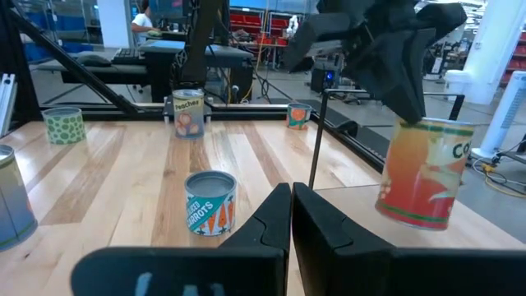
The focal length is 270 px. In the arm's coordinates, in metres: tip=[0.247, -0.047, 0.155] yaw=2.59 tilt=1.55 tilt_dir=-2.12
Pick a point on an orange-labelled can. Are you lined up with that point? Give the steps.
Orange-labelled can: at (419, 172)
Going straight down, the gripper lands: below the picture
Offset right in the picture: about 0.131 m
Offset up in the picture: about 0.124 m
Picture right, in the arm's axes = (cos(yaw), sin(yaw)) = (cos(2.59), sin(2.59)) = (-0.852, 0.524)
Picture up, in the arm's axes = (-sin(yaw), cos(yaw)) = (-0.524, -0.852)
Move = offset right * picture right + offset up * picture up = 0.131 * (-0.852, 0.524) + 0.124 * (-0.524, -0.852) = (-0.177, -0.037) m
Target = tip + move = (0.247, -0.047) + (-0.177, -0.037) = (0.070, -0.084) m
Distance to move = sqrt((-0.177)^2 + (-0.037)^2) = 0.181 m
Lined up (within 0.02 m)? 0.181 >= 0.02, so no
